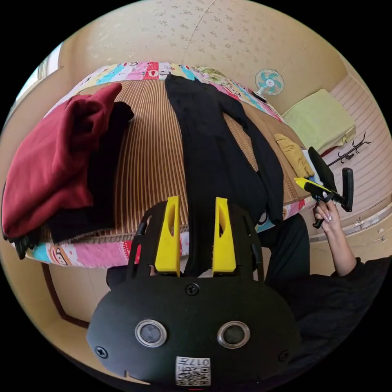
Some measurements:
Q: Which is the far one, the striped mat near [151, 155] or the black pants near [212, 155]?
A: black pants
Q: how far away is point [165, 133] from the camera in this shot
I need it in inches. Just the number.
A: 10.8
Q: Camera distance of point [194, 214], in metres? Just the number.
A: 0.227
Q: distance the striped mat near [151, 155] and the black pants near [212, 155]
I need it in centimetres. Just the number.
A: 15.2
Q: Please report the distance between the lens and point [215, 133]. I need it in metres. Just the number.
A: 0.321
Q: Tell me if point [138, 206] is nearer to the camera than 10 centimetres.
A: No
